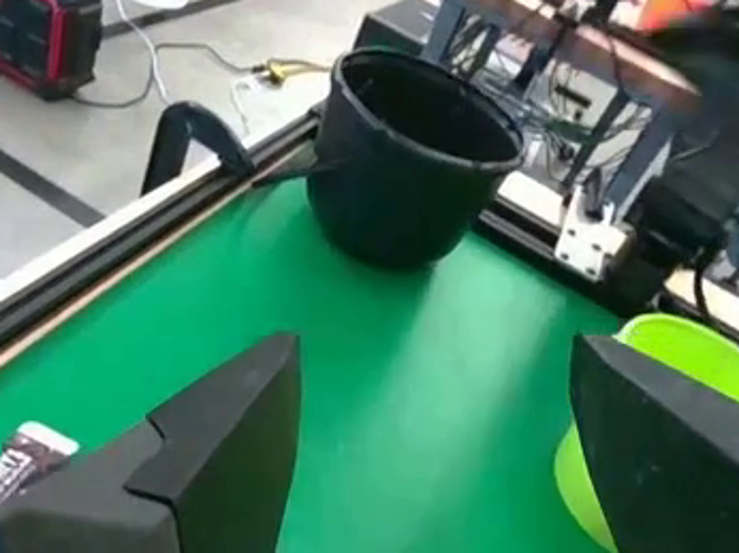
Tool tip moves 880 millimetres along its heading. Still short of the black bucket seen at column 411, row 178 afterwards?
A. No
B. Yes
A.
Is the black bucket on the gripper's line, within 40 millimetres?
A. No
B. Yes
A.
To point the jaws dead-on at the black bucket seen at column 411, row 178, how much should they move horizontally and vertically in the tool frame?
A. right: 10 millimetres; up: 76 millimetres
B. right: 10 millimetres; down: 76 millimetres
B.
